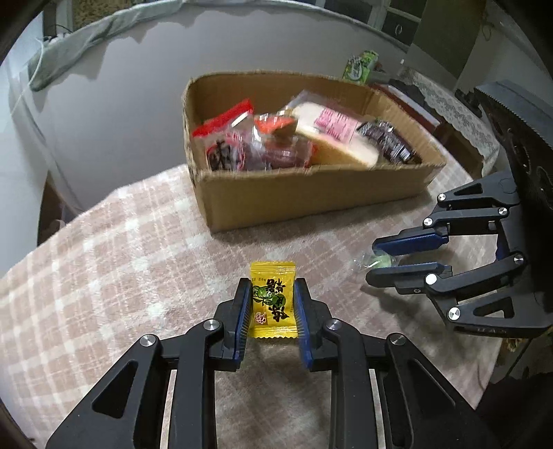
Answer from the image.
**Question:** Any idea how far the spot at 327,168 is from the spot at 430,236 in centimeters?
**Answer:** 8.4 cm

**Question:** Give a pixel on the pink checked cloth, and its distance along the optical axis in centimeters.
**Answer:** 121,249, 13.7 cm

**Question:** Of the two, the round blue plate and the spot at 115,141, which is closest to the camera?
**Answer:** I can't see the round blue plate here.

**Question:** How much distance separates the camera from the spot at 402,112 in centimeters?
**Answer:** Somewhere near 21.1 cm.

**Question:** Point to a cardboard box.
**Answer:** 311,193

